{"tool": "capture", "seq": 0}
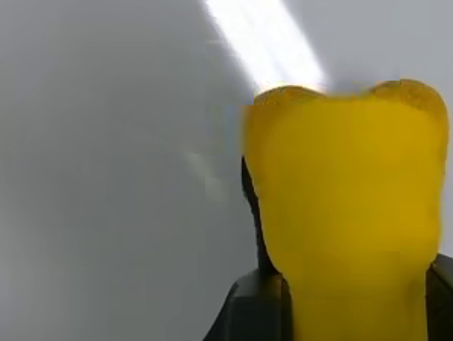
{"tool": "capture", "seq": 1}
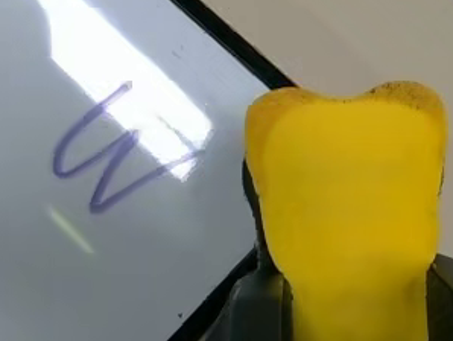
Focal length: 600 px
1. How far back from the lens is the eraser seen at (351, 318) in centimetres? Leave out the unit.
8.9
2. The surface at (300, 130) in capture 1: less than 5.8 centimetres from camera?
Nope
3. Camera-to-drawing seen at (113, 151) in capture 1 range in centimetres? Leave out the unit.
13.6
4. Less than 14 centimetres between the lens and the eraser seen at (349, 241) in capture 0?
Yep
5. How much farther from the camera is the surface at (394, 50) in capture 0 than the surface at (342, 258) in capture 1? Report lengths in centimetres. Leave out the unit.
3.1
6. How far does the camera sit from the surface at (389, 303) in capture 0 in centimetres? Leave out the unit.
8.9
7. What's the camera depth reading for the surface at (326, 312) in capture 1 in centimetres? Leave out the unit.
8.9
